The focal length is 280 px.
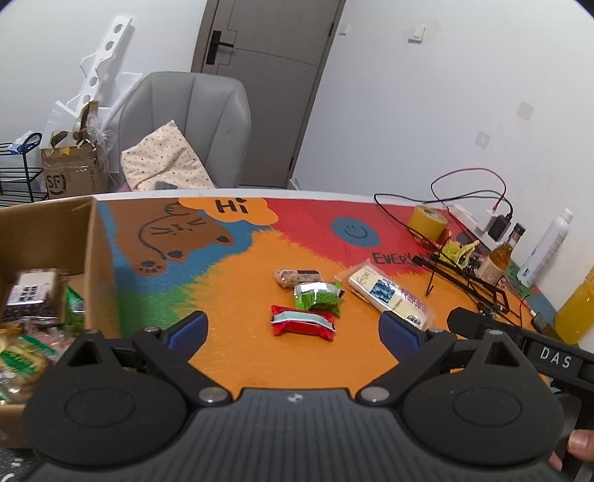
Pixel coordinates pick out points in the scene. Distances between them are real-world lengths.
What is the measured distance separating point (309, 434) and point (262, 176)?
2.159 meters

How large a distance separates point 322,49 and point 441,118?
46.36 inches

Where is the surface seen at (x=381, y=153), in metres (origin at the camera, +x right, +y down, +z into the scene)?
(0.420, -0.455, 1.229)

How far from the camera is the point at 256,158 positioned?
6.521 feet

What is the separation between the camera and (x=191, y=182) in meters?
0.897

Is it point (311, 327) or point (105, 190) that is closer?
point (311, 327)

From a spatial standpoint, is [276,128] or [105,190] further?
[276,128]

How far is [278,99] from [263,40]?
1.479ft

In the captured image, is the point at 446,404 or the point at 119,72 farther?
the point at 119,72

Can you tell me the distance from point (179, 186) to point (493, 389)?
90.8 cm

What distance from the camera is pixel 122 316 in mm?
241

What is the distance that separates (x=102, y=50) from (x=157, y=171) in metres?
1.152

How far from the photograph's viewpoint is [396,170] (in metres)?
1.151

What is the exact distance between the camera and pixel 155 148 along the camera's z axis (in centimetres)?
81.2

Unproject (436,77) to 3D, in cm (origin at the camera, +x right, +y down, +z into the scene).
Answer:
(58.4, -70.6, 87.0)

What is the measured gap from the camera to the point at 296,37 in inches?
57.38

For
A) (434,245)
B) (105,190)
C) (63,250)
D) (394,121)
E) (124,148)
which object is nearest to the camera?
(63,250)

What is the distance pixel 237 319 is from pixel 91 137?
62.58 inches

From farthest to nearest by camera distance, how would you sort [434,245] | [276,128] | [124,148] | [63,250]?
1. [276,128]
2. [124,148]
3. [434,245]
4. [63,250]

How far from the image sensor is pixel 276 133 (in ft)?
6.258

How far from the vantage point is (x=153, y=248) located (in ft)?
1.084

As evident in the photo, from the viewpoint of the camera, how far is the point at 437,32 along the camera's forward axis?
789mm

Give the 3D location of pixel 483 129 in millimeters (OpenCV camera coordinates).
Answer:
(654, -410, 724)
